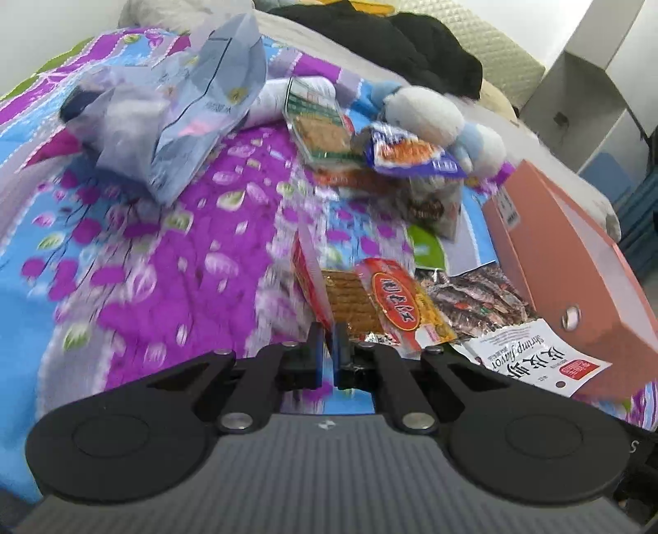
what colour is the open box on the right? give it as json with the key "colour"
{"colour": "salmon pink"}
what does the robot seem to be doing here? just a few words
picking up snack packets
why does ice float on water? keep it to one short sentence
ice is less dense than liquid water, so it floats.
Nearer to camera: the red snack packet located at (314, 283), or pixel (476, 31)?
red snack packet located at (314, 283)
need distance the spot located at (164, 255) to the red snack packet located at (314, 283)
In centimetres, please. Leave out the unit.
10.0
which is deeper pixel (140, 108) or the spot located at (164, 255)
spot located at (164, 255)
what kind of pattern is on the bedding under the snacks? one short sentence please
it has a colourful pattern of purple, blue and white with leaf-like or petal-like shapes.
